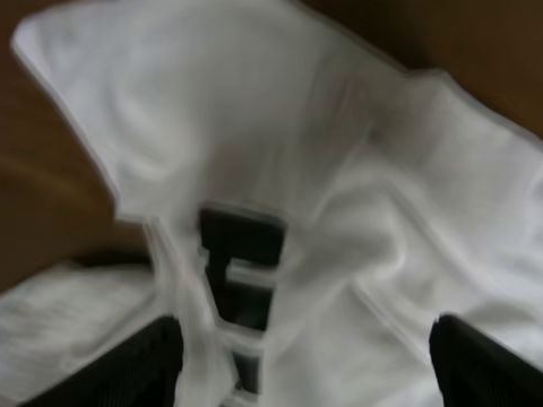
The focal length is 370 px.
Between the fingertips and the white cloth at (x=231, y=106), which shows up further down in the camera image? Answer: the fingertips
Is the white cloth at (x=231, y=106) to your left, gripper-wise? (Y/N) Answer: Y
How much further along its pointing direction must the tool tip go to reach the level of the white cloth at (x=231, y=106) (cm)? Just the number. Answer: 14.4
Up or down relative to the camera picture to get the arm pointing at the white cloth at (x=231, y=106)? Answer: up
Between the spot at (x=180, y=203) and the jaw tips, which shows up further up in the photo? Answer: the spot at (x=180, y=203)
